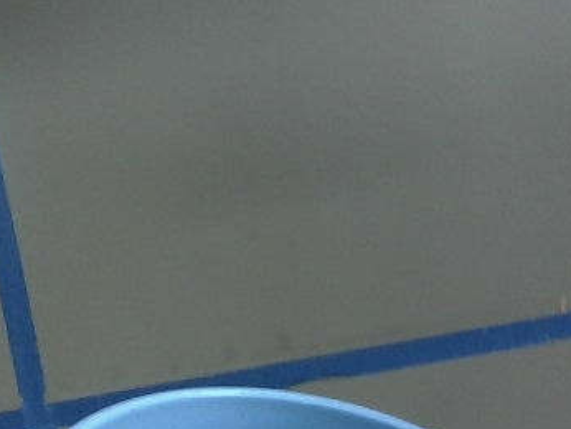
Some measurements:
**Question:** Depth estimate for pixel [565, 365], please.
**Answer:** about 29.2 cm

**Question:** Depth reading at pixel [347, 129]?
**Answer:** about 27.8 cm

**Question:** what is distance of pixel [27, 195] to the camera
**Answer:** about 26.2 cm

**Question:** Give me the range from the camera to pixel [350, 25].
**Answer:** about 27.7 cm

**Question:** Depth of pixel [439, 268] from the viewer?
**Answer:** about 28.4 cm

